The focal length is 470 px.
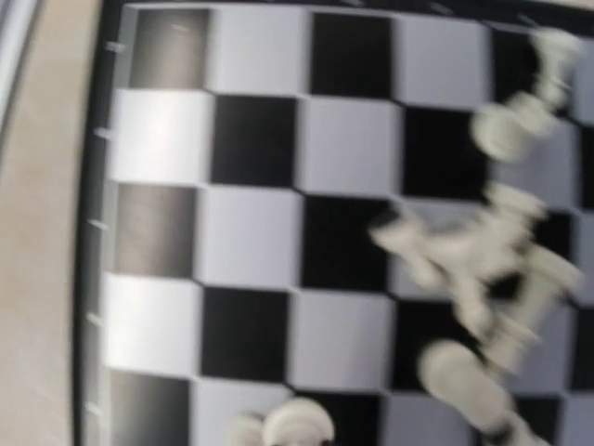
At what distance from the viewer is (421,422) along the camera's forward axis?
14.8cm

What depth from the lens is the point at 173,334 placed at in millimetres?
151

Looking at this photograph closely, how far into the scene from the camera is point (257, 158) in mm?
153

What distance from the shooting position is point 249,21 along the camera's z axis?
0.510 ft

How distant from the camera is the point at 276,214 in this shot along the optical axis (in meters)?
0.152

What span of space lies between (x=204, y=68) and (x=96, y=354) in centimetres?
10.4

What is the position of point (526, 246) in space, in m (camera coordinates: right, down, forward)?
(0.078, 0.008, 0.147)

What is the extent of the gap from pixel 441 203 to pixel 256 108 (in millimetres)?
68

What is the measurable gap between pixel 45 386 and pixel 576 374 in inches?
7.82

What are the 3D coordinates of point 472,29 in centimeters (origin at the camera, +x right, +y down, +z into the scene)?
(6.3, -6.8, 15.3)

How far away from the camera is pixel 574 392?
14.6 centimetres

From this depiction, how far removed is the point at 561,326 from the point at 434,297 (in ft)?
0.156

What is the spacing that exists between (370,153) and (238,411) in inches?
3.74

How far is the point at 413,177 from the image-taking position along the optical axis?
0.151m

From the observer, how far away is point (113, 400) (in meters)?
0.151

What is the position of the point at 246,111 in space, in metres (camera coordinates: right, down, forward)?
(-0.015, -0.037, 0.154)

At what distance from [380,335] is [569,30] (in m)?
0.130

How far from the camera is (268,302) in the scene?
151mm
